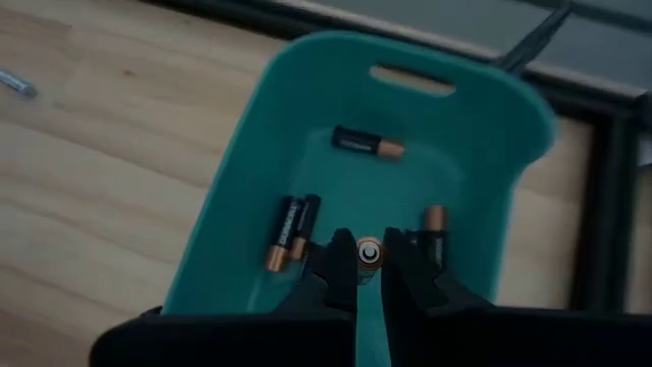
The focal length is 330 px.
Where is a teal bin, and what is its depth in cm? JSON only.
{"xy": [474, 132], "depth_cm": 19.6}
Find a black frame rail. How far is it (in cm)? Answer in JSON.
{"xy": [614, 111], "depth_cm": 22.4}
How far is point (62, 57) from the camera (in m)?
0.26
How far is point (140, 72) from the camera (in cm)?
25.9
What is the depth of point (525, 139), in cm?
16.8
